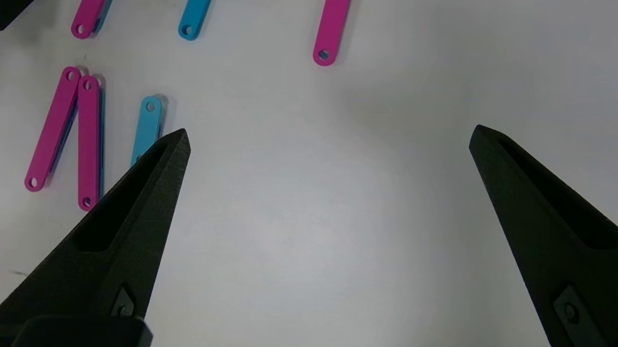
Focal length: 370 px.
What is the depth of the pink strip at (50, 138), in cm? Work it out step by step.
Actual size ≈ 12.9 cm
Opposite edges: (32, 191), (76, 68)
Size in the image = √((76 - 32)² + (191 - 68)²) = 131 px
Distance = focal length · actual size / size in the image = 370 · 12.9 / 131 = 36.4 cm
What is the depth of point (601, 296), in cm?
7.1
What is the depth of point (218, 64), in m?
0.337
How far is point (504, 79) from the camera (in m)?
0.298
